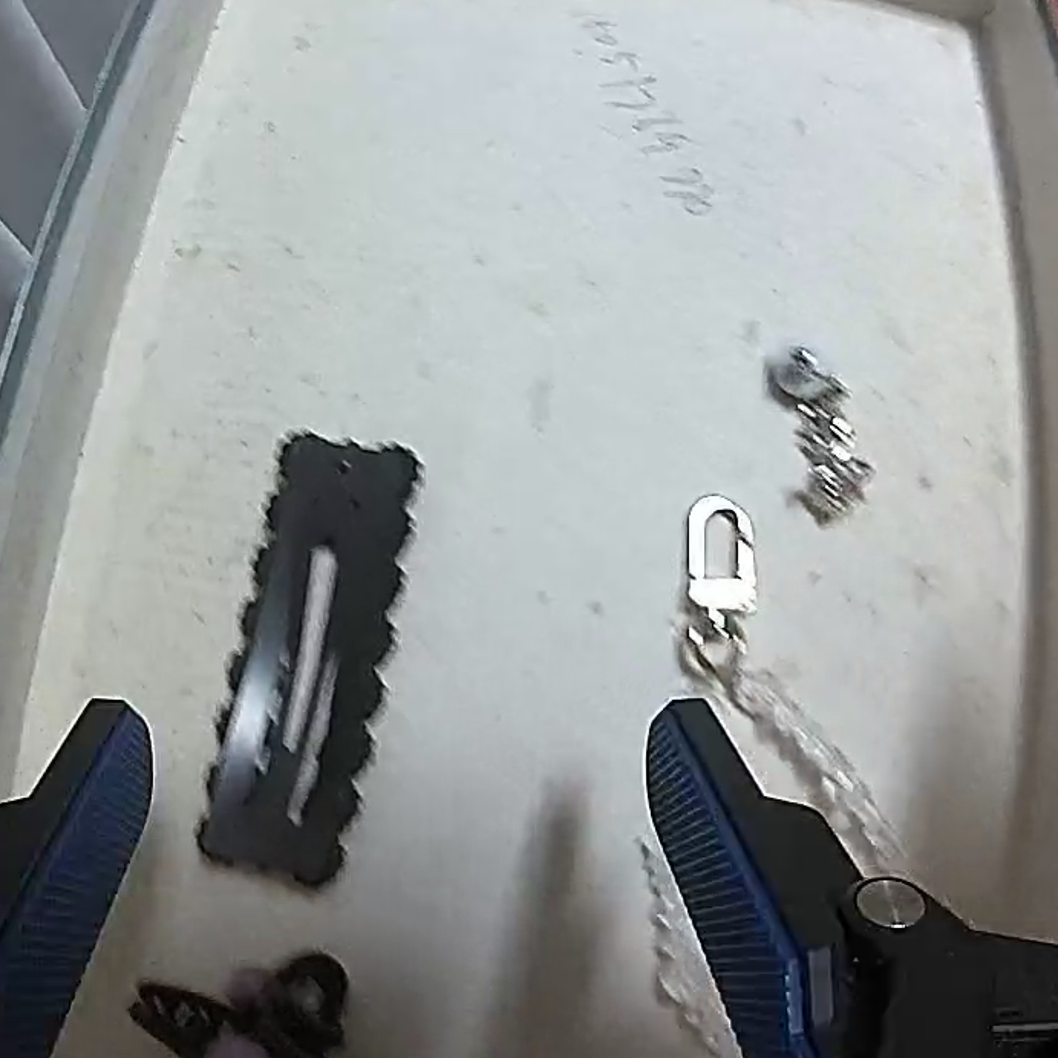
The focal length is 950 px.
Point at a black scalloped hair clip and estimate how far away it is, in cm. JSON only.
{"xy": [311, 651], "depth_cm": 17.0}
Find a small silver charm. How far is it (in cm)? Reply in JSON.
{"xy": [816, 429], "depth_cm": 17.5}
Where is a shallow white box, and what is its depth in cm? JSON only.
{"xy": [1026, 147], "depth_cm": 17.9}
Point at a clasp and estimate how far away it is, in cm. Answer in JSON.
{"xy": [724, 567], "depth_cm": 17.0}
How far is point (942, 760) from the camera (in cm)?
15.5
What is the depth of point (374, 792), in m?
0.166
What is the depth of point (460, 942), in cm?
15.6
